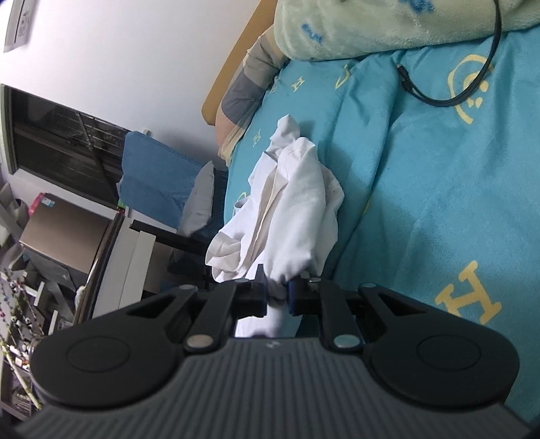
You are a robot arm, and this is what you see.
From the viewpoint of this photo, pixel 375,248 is 22.1 cm away.
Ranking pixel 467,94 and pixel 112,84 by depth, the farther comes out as pixel 112,84.
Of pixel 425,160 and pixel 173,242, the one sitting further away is pixel 173,242.
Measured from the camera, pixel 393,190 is 22.7 cm away.
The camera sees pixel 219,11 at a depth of 89.4 cm.
